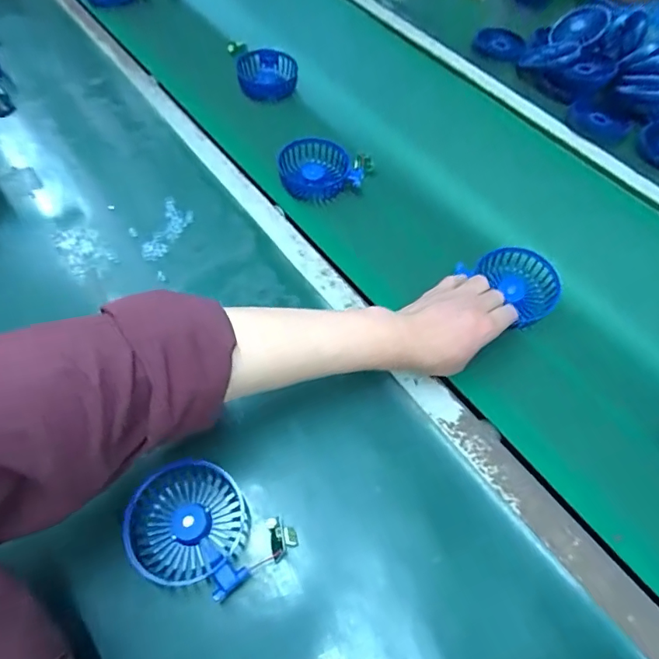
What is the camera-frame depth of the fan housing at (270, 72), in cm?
69.6
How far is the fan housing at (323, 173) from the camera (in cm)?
59.8
